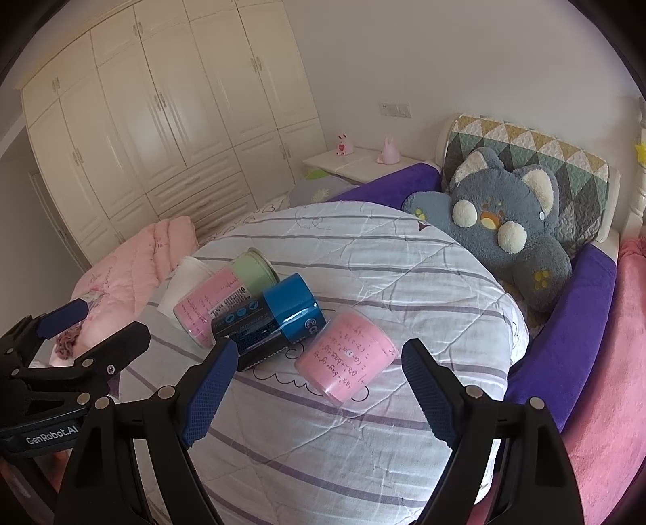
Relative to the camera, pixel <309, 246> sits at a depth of sixteen inches.
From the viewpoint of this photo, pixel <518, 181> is twenty inches away.
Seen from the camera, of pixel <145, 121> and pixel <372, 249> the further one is pixel <145, 121>.
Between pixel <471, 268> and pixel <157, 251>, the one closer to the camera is pixel <471, 268>.
